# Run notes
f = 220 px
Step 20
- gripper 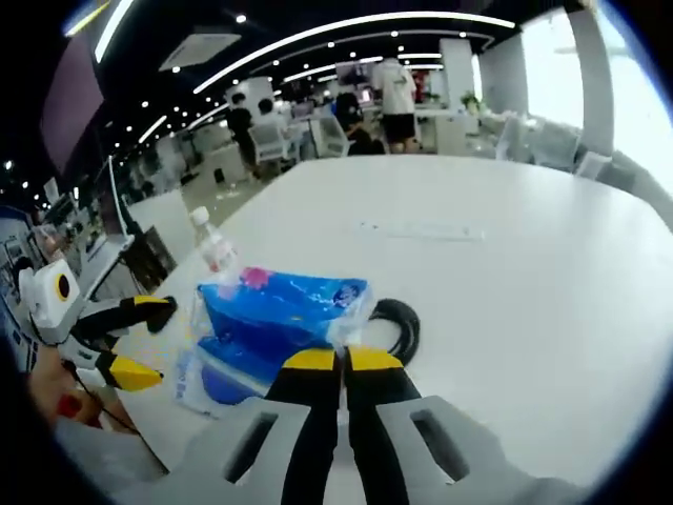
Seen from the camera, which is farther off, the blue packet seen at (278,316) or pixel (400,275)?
Pixel (400,275)
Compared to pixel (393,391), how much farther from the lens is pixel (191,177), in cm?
409.0 centimetres
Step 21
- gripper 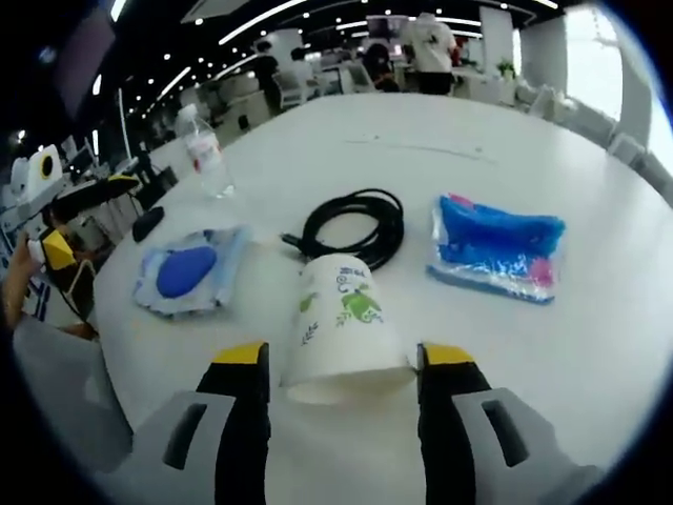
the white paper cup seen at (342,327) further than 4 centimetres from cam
Yes
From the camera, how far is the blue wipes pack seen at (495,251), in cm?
16.1 centimetres
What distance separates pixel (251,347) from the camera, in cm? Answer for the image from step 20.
12.5 centimetres
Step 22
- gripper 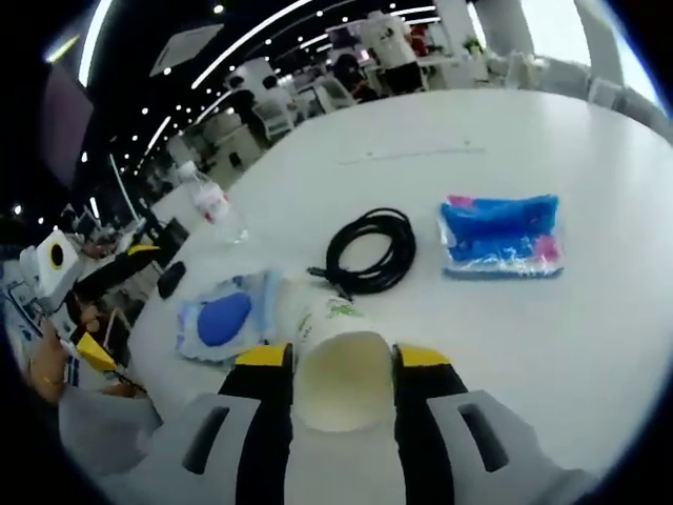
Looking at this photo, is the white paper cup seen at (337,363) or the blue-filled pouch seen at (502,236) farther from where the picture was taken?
The blue-filled pouch
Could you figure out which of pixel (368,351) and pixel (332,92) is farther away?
Pixel (332,92)
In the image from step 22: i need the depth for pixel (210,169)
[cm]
408.4 centimetres
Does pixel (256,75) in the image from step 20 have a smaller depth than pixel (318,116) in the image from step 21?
No
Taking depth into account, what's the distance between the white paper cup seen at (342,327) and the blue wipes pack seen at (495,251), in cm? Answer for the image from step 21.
15.4 centimetres
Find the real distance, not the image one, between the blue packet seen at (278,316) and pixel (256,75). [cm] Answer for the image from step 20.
586.7 centimetres
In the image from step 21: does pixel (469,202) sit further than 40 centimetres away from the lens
No
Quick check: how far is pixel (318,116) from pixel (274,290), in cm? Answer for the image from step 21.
61.4 centimetres
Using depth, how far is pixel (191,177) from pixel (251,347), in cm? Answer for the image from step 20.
554.9 centimetres
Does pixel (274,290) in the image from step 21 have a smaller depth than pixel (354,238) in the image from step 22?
Yes
